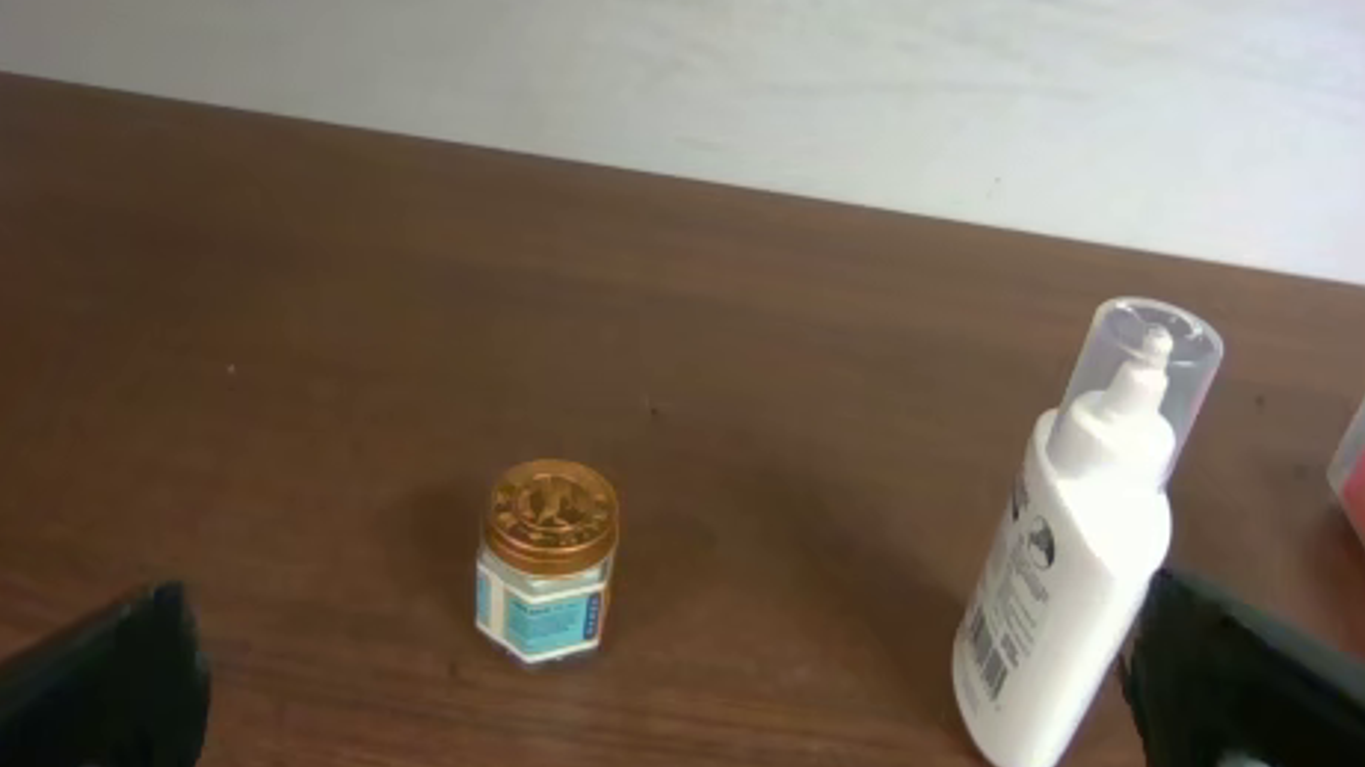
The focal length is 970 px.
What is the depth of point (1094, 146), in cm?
60.0
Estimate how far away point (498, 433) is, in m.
0.39
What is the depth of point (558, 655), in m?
0.29
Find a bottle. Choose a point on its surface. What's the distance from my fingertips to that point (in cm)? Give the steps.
Where the fingertips would meet: at (667, 626), depth: about 9.5 cm
Bottle: at (1079, 549), depth: about 23.1 cm
Ahead = object depth - fingertip depth = 23.1 - 9.5 = 13.6 cm
Right of the fingertips: about 9.8 cm
Down from the fingertips: about 3.0 cm
Total distance = sqrt(ahead^2 + right^2 + down^2) = sqrt(13.6^2 + 9.8^2 + 3.0^2) = 17.0 cm
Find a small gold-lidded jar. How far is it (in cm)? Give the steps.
Location: (552, 519)
Edges: (533, 662), (560, 460)
Apparent size = sqrt((560 - 533)^2 + (662 - 460)^2) = 204 px
True size: about 6.0 cm
Distance from the camera = focal length * true size / apparent size = 970 * 6.0 / 204 = 28.5 cm
